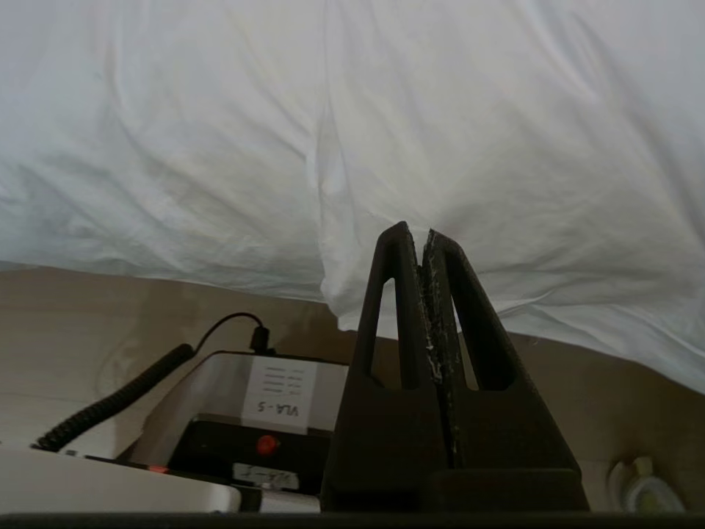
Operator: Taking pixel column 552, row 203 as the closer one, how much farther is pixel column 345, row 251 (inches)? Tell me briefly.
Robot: Just about 3.6 inches.
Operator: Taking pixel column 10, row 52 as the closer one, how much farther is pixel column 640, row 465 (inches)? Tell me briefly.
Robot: Just about 5.3 inches.
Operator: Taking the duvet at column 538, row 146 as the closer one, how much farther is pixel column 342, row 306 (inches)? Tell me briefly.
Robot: Just about 6.4 inches.
